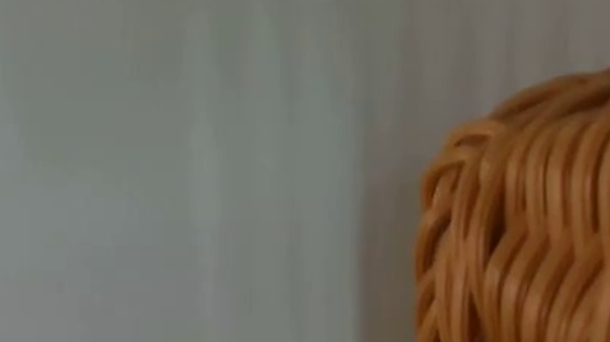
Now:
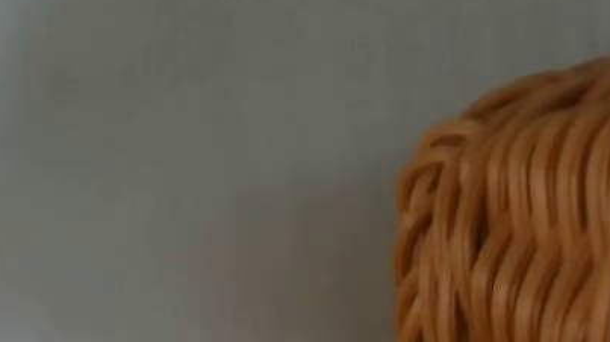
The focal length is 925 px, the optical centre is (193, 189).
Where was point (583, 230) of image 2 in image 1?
moved
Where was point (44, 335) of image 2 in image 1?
out of view
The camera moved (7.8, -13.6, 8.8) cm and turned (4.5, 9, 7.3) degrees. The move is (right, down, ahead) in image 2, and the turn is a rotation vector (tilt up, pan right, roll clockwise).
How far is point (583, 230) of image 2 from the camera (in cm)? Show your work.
Same point in image 1: it moved, so can't triangulate
Estimated depth ≈ 11.4 cm
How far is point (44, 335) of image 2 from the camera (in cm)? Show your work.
Same point in image 1: out of view, so can't triangulate
Estimated depth ≈ 14.8 cm
